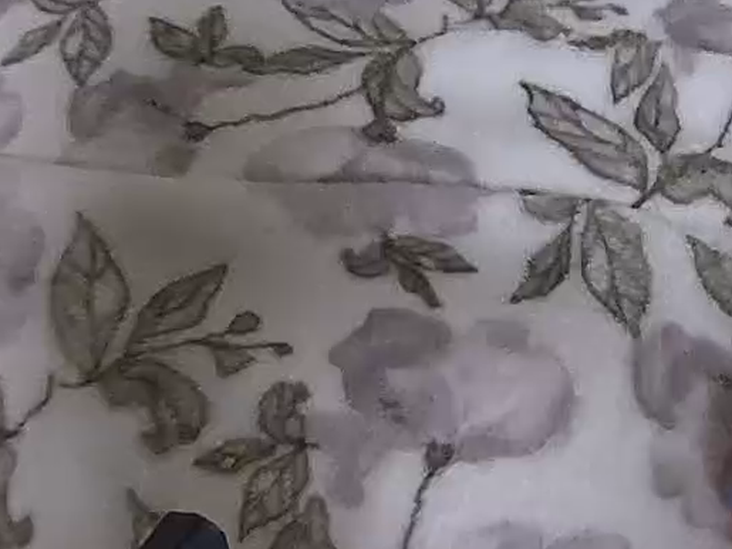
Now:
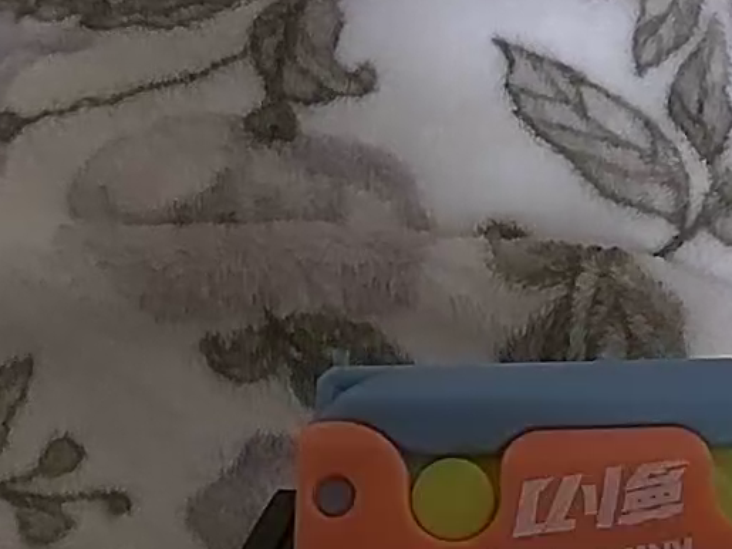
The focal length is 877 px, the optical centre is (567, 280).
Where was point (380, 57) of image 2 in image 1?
[446, 93]
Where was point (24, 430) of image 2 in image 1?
[219, 307]
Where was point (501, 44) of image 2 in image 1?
[524, 85]
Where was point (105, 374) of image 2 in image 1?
[276, 273]
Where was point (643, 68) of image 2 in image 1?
[617, 98]
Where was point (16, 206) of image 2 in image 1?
[209, 177]
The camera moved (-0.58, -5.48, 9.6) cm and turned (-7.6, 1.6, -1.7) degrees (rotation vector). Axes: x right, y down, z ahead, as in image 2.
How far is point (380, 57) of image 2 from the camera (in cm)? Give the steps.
In image 1: (446, 93)
Lens distortion: too large to triangulate
Depth by eye: about 18.5 cm
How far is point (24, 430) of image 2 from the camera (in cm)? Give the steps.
In image 1: (219, 307)
Lens distortion: too large to triangulate
Depth by eye: about 13.9 cm
